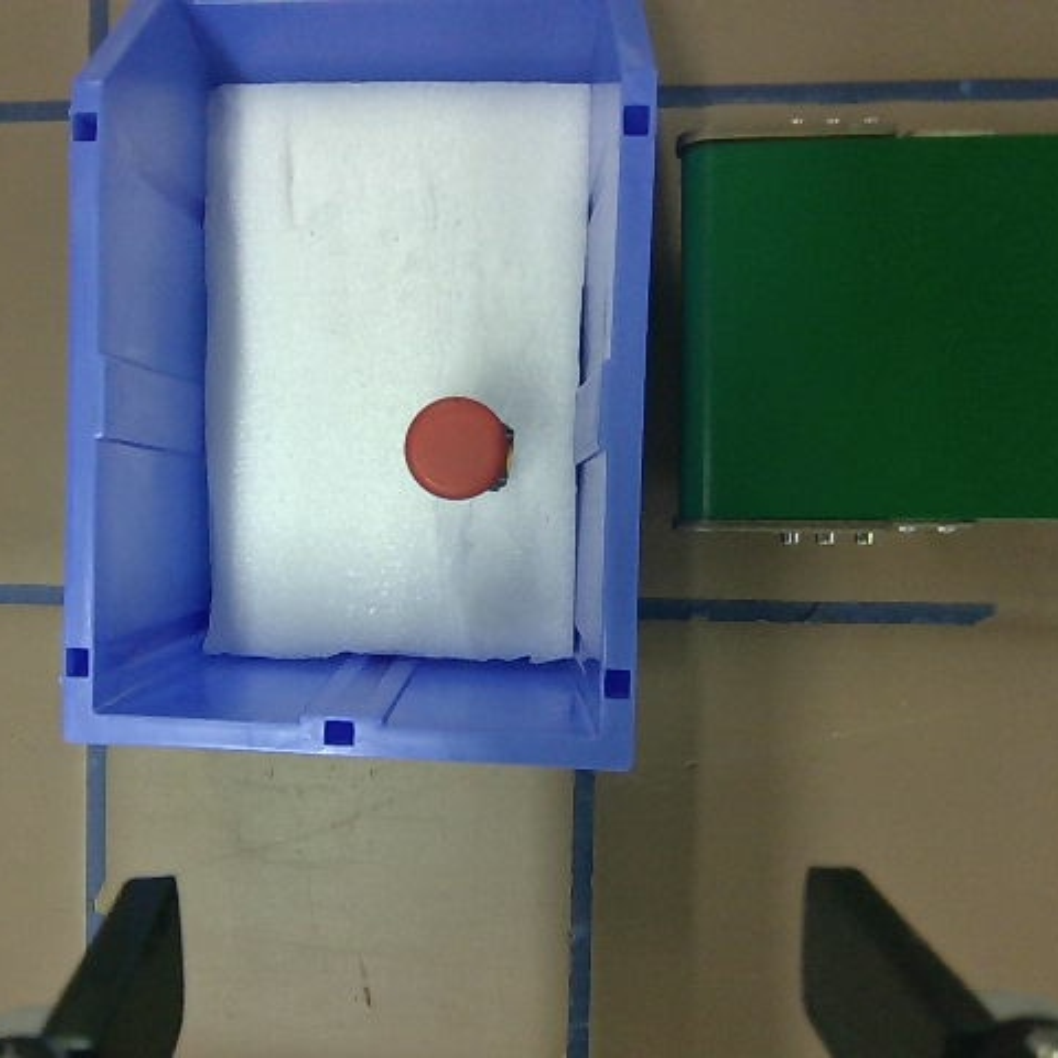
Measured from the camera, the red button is 376 millimetres away.
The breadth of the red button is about 40 millimetres.
